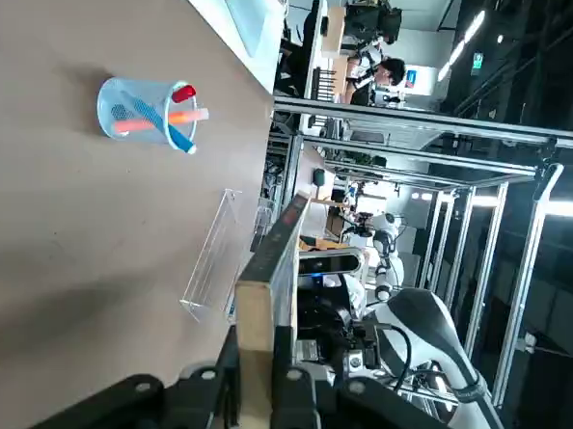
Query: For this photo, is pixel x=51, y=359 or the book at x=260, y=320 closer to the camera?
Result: book at x=260, y=320
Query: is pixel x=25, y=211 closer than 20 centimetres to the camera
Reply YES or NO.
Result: NO
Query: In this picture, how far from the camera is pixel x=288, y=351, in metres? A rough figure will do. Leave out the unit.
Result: 0.13
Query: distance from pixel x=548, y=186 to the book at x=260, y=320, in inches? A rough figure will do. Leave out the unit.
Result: 50
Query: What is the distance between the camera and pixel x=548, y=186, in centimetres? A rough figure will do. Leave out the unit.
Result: 111
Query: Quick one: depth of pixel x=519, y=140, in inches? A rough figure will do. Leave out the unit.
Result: 43
